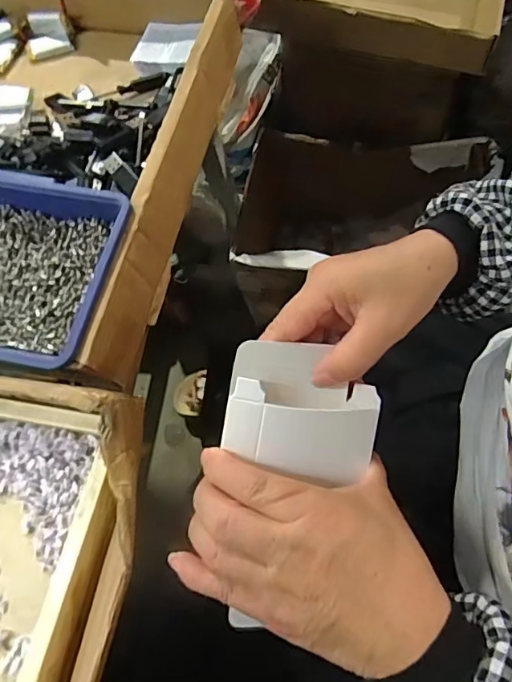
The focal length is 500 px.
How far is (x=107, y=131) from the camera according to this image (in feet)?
1.263

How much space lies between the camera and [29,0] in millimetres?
464

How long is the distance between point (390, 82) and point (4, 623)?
864 mm

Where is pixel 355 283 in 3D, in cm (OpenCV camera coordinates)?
(5.5, -3.2, 26.8)

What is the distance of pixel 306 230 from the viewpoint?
3.513 ft

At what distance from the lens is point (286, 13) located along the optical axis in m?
0.597

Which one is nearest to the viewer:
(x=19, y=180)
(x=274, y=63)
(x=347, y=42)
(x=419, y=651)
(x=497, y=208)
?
(x=419, y=651)

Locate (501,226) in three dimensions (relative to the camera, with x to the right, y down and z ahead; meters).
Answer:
(0.159, -0.074, 0.300)

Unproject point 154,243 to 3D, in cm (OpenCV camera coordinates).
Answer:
(-7.1, -7.2, 36.1)

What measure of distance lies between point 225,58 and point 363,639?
432mm

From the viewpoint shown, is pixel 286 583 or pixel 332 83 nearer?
pixel 286 583

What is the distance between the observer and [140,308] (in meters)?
0.356

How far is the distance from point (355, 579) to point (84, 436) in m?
0.184

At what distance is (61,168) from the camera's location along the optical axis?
0.392 metres

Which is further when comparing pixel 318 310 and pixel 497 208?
pixel 497 208

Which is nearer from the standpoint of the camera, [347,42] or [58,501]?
[58,501]

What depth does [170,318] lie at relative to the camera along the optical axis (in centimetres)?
113.9

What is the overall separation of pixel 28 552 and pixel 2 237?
0.205m

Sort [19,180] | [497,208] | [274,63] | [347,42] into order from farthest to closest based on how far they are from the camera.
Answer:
[274,63], [347,42], [19,180], [497,208]

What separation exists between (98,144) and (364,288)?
0.814ft

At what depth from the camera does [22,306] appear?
13.95 inches

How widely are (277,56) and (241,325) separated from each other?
1.936ft

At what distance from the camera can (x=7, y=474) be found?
1.108 feet
